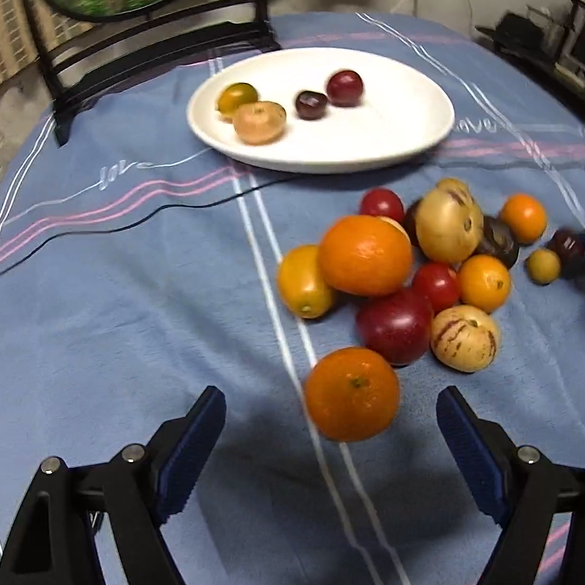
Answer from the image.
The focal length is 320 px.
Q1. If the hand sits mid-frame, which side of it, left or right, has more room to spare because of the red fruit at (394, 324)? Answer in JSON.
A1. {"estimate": "left"}

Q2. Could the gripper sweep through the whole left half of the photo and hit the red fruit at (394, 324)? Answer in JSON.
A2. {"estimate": "no"}

